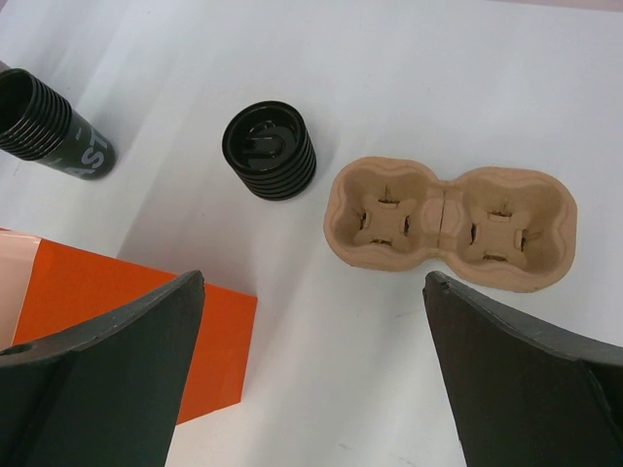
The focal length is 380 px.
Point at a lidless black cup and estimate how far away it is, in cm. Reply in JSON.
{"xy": [44, 131], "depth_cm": 41.5}
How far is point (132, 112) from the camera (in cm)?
54.7
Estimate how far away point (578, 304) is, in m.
0.349
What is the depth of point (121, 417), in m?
0.088
